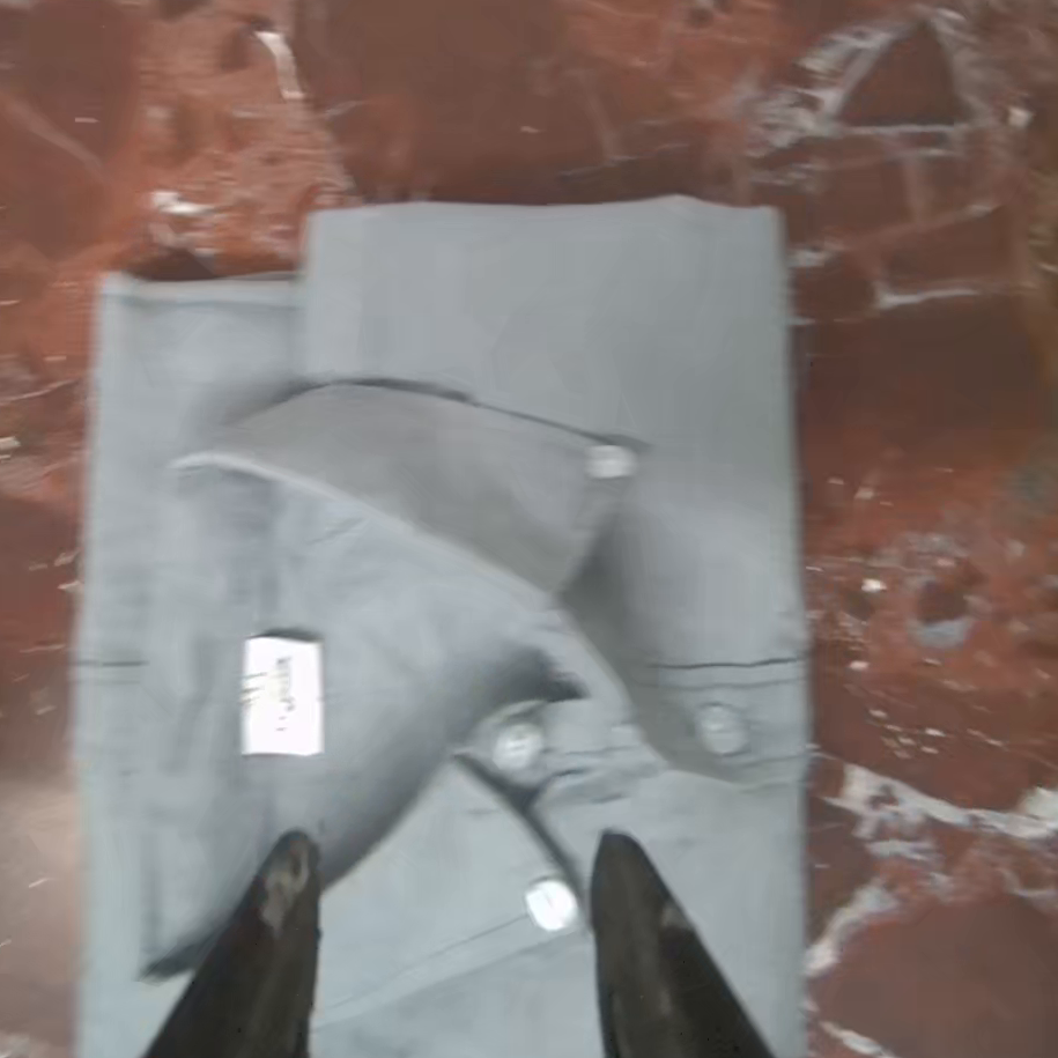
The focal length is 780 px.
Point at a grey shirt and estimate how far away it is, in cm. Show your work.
Position in the image: (445, 453)
Opposite edges: (76, 657), (803, 654)
Apparent size = sqrt((803 - 76)^2 + (657 - 654)^2) = 727 px
Real size: about 22.4 cm
Distance = focal length * real size / apparent size = 780 * 22.4 / 727 = 24.0 cm
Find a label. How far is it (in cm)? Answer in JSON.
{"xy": [283, 709], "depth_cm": 24.3}
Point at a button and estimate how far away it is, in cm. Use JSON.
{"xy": [554, 905], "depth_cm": 20.8}
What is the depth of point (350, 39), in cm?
28.8
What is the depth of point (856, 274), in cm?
26.7
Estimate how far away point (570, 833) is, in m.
0.212
